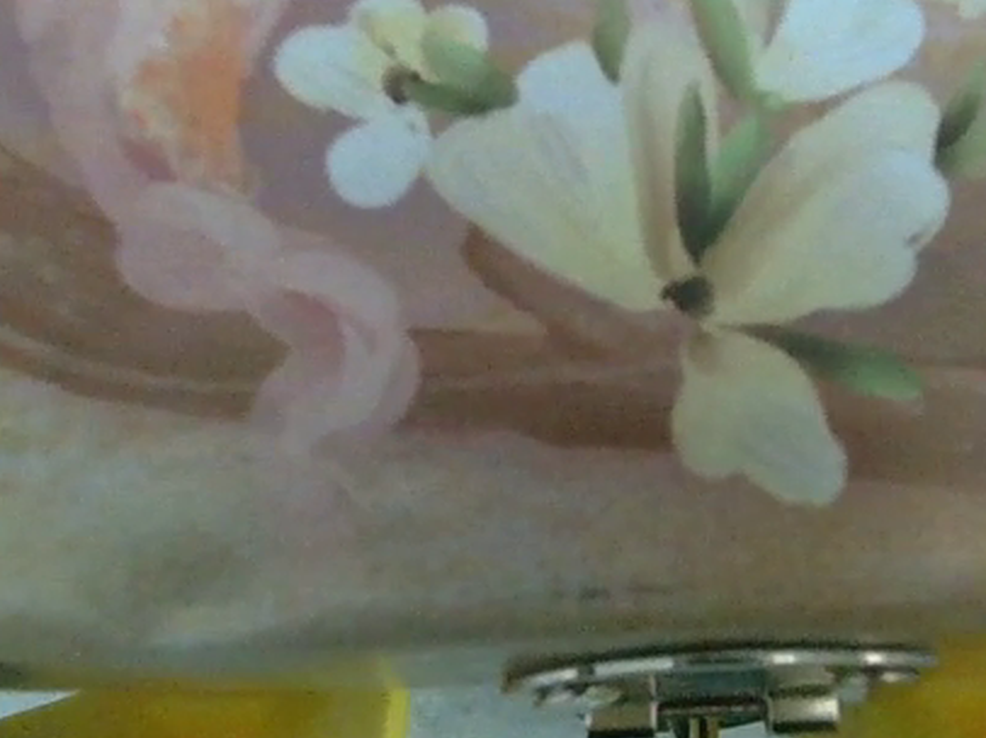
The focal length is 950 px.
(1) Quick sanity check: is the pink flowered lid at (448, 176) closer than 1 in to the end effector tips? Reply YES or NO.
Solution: NO
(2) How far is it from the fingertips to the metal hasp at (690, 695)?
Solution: 2.8 cm
